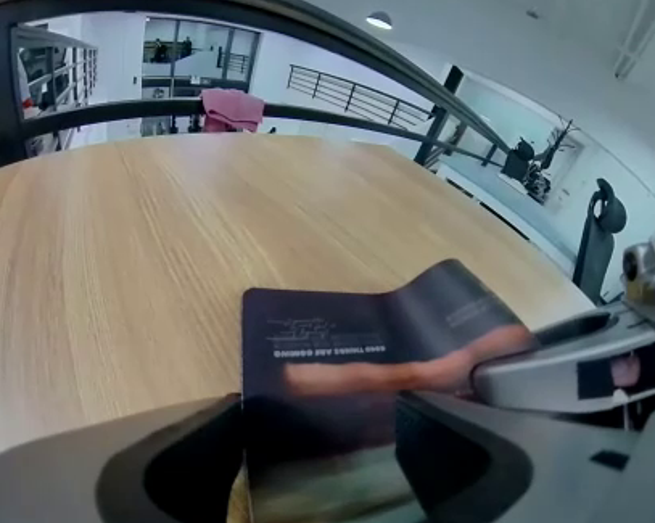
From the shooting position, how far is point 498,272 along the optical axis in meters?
0.293

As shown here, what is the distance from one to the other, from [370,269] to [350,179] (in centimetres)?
19.8

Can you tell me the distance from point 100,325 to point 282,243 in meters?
0.137

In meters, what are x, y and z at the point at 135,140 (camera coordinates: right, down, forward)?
(-0.259, -0.170, 0.260)

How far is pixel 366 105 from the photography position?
5.351 meters

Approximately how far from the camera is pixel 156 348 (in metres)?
0.101

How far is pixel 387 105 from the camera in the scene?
5.067 meters

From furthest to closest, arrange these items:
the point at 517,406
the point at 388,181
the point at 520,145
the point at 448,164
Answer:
the point at 520,145 → the point at 448,164 → the point at 388,181 → the point at 517,406

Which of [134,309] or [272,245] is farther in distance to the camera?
[272,245]

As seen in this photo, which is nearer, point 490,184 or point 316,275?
point 316,275

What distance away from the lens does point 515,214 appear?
2.727ft

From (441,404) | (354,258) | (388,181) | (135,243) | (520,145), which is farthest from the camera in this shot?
(520,145)

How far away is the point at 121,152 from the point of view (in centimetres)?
23.0

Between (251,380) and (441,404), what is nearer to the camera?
(441,404)

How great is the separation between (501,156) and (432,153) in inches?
86.26

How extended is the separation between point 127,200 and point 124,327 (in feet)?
0.435

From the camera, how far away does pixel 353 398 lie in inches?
4.49

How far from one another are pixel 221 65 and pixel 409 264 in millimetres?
7427

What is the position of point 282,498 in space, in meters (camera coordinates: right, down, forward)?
(-0.017, 0.095, 0.071)

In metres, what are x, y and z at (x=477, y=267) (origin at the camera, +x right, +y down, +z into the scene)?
(0.190, 0.007, 0.281)

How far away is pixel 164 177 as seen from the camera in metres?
0.213

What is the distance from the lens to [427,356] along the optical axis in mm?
144

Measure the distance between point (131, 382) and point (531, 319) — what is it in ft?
1.216
